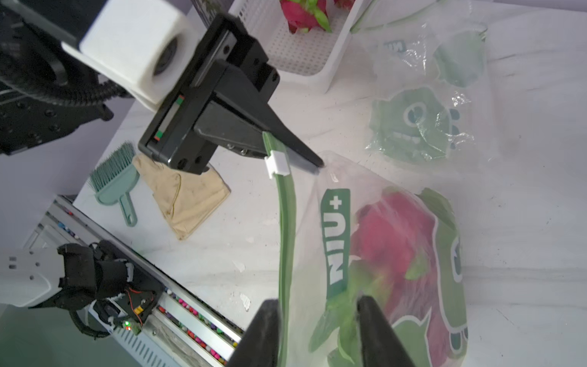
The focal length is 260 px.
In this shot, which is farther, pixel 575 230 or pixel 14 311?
pixel 14 311

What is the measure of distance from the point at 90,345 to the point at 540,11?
104.3cm

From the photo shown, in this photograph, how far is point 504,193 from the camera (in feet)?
1.226

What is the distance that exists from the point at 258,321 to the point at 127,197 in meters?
0.648

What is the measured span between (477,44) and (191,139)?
21.30 inches

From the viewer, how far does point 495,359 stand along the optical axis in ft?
1.098

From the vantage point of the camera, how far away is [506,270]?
35.1 centimetres

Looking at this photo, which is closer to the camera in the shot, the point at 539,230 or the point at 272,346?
the point at 272,346

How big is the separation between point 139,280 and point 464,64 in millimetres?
735

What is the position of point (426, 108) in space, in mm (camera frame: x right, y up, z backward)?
(246, 129, -446)

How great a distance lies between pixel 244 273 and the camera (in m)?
0.484

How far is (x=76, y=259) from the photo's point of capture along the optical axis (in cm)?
46.1

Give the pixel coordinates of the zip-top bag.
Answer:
[334,244]

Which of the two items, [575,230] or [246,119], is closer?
[246,119]

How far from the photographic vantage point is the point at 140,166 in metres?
0.624

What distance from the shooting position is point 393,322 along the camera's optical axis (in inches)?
6.17

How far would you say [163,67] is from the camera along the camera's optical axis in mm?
105

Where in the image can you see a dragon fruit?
(393, 227)

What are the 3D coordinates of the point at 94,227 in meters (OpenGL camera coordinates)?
(-0.454, -0.091, -0.640)
